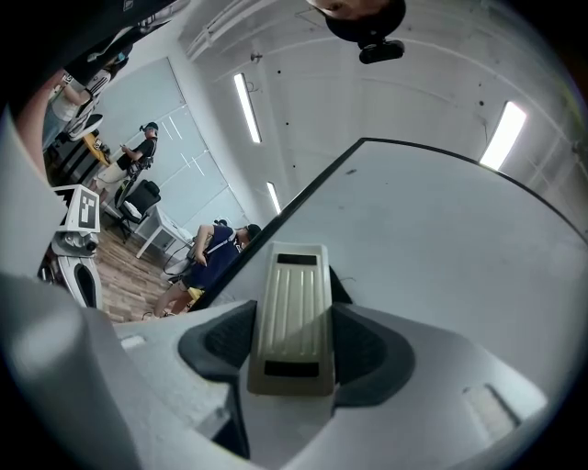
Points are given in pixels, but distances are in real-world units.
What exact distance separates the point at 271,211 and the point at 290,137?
3201mm

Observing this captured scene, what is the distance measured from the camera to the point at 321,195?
0.220 m

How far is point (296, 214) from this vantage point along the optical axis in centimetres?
20.5

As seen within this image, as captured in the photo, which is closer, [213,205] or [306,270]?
[306,270]

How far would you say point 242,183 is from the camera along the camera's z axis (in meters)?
4.379

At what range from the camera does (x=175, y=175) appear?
101.28 inches

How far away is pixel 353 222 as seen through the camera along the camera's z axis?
171mm

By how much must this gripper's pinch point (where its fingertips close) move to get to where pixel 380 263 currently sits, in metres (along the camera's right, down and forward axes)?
(0.096, -0.024, 0.023)

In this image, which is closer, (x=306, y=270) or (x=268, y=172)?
(x=306, y=270)

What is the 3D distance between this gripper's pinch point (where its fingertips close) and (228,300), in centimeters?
8.6

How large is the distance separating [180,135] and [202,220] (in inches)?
93.83

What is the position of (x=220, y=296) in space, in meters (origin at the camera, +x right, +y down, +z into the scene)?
(-0.092, 0.074, 0.152)

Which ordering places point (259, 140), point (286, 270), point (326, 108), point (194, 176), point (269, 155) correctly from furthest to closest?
point (269, 155)
point (194, 176)
point (259, 140)
point (326, 108)
point (286, 270)

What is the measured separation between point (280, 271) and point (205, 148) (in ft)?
13.903

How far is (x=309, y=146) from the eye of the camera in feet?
10.017

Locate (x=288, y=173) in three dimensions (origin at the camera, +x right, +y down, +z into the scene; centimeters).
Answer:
(-21.8, -198.6, 416.7)

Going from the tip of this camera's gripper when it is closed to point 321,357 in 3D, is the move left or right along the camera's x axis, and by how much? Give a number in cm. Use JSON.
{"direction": "right", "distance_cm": 2.3}

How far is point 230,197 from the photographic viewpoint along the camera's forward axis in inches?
165.25

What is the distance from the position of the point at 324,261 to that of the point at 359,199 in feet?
0.443

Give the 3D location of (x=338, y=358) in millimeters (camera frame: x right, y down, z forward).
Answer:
(28, 78, 69)

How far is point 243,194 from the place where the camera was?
4.735m

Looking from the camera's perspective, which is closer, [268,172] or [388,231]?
[388,231]

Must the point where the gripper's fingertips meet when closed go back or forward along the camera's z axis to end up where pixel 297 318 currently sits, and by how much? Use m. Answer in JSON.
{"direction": "back", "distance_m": 0.023}

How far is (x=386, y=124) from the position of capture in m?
1.680

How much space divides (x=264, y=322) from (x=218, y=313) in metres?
0.031

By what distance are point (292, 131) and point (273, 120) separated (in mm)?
552

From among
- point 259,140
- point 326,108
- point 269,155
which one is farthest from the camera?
point 269,155
